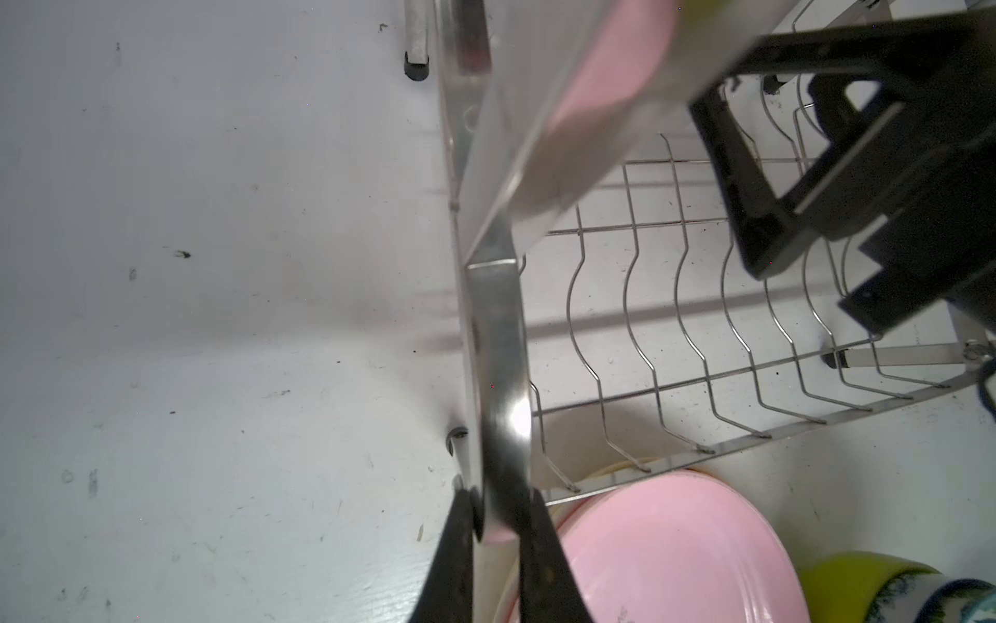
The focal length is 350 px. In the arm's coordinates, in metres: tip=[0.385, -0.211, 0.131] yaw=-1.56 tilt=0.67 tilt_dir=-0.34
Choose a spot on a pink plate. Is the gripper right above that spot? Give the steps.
Pink plate: pixel (672, 550)
Going straight down, the gripper lands at: (493, 506)
Offset right in the image ~ 0.137 m
Offset up in the image ~ -0.067 m
Image right, in the arm's axes = (cos(yaw), sin(yaw)) = (cos(-1.56), sin(-1.56)) = (0.011, -1.000)
Image up, in the arm's axes = (-sin(yaw), cos(yaw)) = (1.000, 0.011)
Move = offset right * image right + offset up * image up = 0.137 * (0.011, -1.000) + (-0.067) * (1.000, 0.011) = (-0.065, -0.138) m
Goal = tip + move = (0.385, -0.211) + (-0.065, -0.138) = (0.320, -0.349) m
Distance to move = sqrt((-0.065)**2 + (-0.138)**2) = 0.153 m
Lined up (within 0.02 m)? 0.153 >= 0.02, so no
